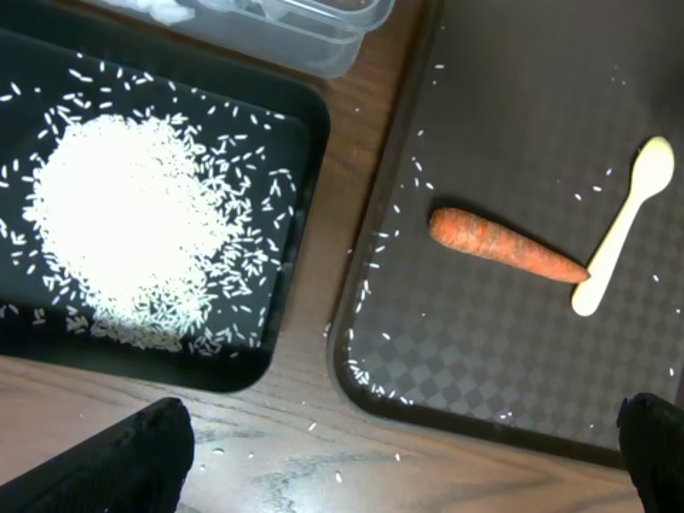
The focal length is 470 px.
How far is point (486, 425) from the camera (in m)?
0.336
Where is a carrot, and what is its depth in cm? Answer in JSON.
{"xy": [473, 235], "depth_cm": 31.1}
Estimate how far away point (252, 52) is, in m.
0.300
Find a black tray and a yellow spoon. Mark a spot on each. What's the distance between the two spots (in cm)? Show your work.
Black tray: pixel (36, 36), depth ≈ 27.5 cm
Yellow spoon: pixel (653, 166), depth ≈ 37.1 cm
Gap across the image ≈ 42.6 cm
Depth gap = 37.1 - 27.5 = 9.6 cm
Total distance = sqrt(gap across the image^2 + depth gap^2) = sqrt(42.6^2 + 9.6^2) = 43.7 cm
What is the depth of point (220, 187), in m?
0.299
